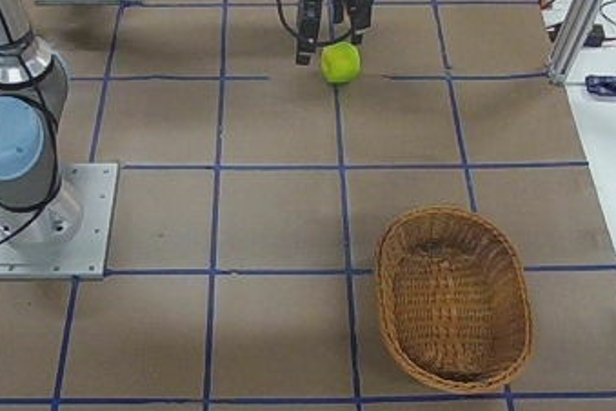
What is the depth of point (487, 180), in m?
1.279
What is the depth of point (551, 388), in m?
1.067
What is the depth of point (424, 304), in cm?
112.7
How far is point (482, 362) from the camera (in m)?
1.077
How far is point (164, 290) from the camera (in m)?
1.166
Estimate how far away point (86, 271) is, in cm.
117.9
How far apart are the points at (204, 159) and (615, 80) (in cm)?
94.8
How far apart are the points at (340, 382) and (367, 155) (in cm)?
48.5
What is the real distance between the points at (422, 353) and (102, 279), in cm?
56.4
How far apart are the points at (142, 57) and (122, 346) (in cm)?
69.7
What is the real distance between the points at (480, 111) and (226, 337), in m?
0.720
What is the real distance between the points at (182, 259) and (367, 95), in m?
0.544
